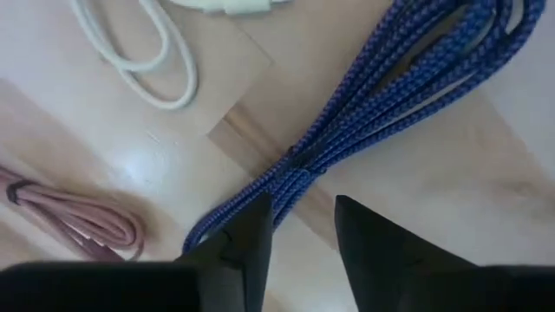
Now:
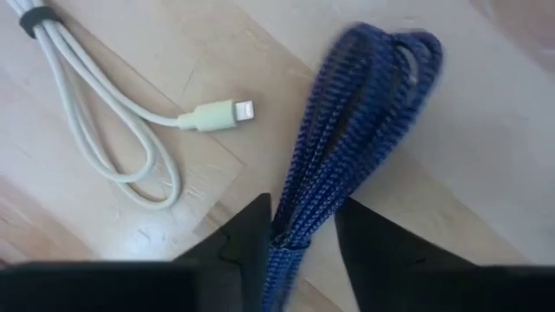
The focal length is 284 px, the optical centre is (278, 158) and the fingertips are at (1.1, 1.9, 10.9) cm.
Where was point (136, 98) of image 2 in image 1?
out of view
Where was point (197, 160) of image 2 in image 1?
[218, 53]
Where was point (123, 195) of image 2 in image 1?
[127, 87]
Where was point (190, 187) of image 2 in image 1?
[207, 85]
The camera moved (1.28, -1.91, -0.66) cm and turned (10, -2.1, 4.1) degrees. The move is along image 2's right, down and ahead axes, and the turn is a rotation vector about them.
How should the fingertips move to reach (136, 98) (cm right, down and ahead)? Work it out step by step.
Match in image 1: out of view, so can't triangulate
Depth ≈ 11.2 cm
Right of the camera = (x - centre x) * depth / focal length = (136 - 278) * 11.2 / 284 = -5.6 cm
Down from the camera = (y - centre y) * depth / focal length = (98 - 158) * 11.2 / 284 = -2.4 cm
From the fingertips = (right, down, depth) - fingertips = (-5.6, -2.4, 11.2) - (1.1, 1.9, 10.9) = (-6.7, -4.3, 0.3) cm
Would closing now pinch that exact spot? no
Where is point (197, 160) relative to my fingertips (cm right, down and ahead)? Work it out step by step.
Match in image 1: (218, 53)
Lens distortion: small
Corrected for the turn = (218, 53) rotated by (-10, 2.1, -4.1) degrees = (226, 111)
Shift in y = 111 - 160 = -49 px
Pixels from centre = 111 - 158 = -47 px
Depth = (focal length * move down - pixels from centre * move ahead) / shift = (284 * (-1.91) - (-47) * (-0.66)) / (-49) = (-542.44 - 31.02) / (-49) = -573.46 / (-49) = 11.7 cm
Right of the camera = (x - centre x) * depth / focal length = (197 - 278) * 11.7 / 284 = -3.3 cm
Down from the camera = (y - centre y) * depth / focal length = (160 - 158) * 11.7 / 284 = 0.1 cm
From the fingertips = (right, down, depth) - fingertips = (-3.3, 0.1, 11.7) - (1.1, 1.9, 10.9) = (-4.4, -1.8, 0.8) cm
Would closing now pinch that exact spot? maybe
